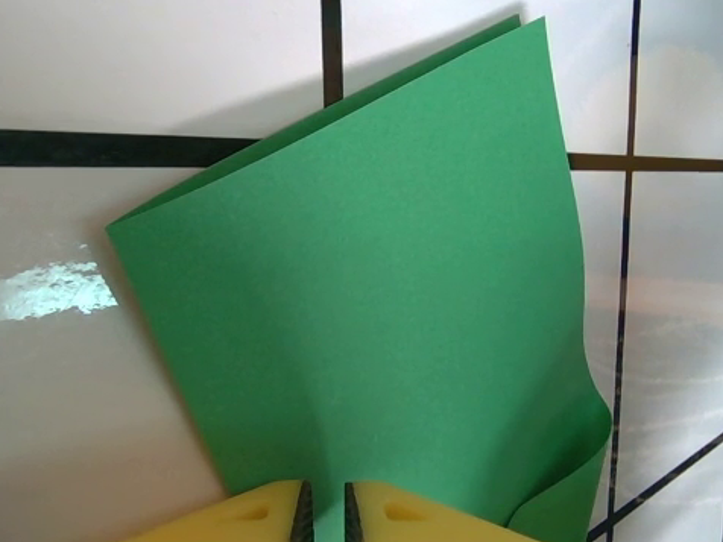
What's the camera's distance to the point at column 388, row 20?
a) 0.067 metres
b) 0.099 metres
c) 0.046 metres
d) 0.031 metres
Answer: b) 0.099 metres
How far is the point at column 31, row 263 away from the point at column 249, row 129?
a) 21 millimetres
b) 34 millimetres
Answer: b) 34 millimetres
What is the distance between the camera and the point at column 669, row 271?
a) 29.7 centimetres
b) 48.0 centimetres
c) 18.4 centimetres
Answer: c) 18.4 centimetres
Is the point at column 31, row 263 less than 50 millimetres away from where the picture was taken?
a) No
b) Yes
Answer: a) No
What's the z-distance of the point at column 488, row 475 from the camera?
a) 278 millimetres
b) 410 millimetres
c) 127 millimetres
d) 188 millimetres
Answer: c) 127 millimetres
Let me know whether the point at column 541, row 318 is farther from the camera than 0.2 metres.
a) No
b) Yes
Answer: a) No
